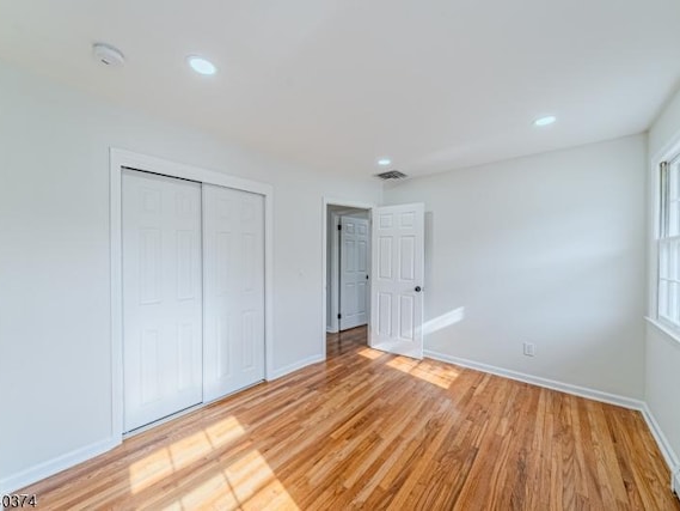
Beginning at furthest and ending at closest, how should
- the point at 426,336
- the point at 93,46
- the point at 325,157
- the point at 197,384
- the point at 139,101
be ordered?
1. the point at 426,336
2. the point at 325,157
3. the point at 197,384
4. the point at 139,101
5. the point at 93,46

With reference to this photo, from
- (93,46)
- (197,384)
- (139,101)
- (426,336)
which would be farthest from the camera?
(426,336)

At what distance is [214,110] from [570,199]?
10.6 ft

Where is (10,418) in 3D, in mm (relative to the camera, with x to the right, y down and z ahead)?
(-1835, 910, 1795)

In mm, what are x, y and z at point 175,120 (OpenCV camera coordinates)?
(-1273, -1053, 2432)

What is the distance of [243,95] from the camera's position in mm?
2026

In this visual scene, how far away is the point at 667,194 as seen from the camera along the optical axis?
7.16 feet

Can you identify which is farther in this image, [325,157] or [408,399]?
[325,157]

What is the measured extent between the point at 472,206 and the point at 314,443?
2.88 metres

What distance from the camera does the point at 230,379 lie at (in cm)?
290

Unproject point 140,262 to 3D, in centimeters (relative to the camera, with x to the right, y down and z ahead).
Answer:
(-147, 5, 233)

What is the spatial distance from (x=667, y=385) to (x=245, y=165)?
374 centimetres

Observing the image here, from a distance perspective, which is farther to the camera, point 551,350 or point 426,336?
point 426,336

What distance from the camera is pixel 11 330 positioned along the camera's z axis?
1786 millimetres

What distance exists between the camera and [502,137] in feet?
8.50

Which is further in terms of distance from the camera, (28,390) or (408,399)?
(408,399)

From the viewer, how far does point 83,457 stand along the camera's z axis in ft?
6.65

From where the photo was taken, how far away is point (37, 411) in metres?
1.89

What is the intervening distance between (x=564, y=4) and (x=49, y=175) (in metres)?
2.81

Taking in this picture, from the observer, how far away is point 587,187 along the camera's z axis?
2712mm

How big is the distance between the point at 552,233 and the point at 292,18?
2924 millimetres

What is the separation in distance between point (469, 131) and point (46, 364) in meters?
3.36

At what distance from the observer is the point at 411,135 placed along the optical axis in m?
2.62
